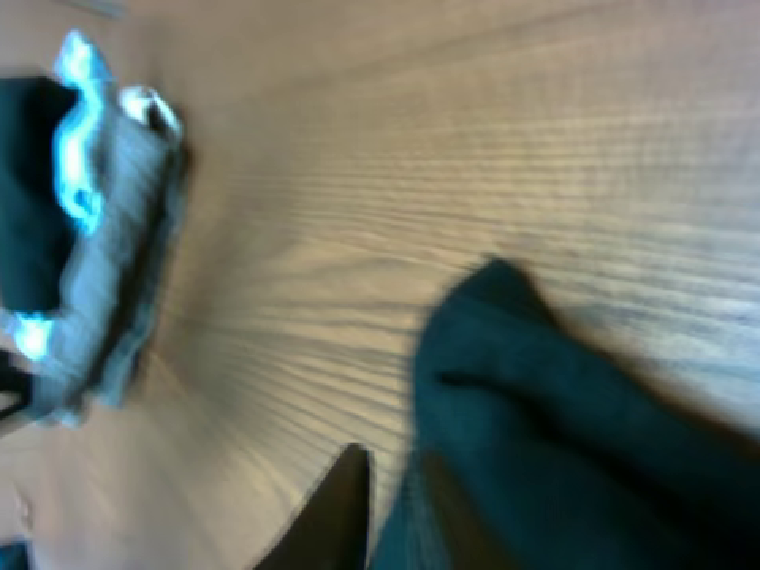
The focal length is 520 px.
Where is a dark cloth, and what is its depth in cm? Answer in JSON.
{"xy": [2, 119], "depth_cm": 40.8}
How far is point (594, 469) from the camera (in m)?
0.13
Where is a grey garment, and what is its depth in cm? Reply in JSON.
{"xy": [103, 323], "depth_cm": 41.4}
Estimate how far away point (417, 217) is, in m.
0.21
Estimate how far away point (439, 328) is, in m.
0.18
